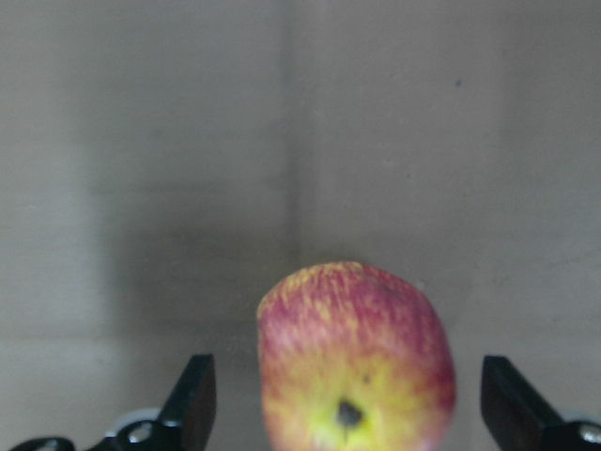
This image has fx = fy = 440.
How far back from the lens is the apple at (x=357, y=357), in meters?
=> 0.120m
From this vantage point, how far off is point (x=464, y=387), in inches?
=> 7.3in
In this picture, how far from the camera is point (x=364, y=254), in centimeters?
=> 17.4cm
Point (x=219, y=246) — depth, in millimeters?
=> 176mm
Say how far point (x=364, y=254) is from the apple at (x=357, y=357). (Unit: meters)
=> 0.060m
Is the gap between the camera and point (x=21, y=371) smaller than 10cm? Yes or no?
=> no
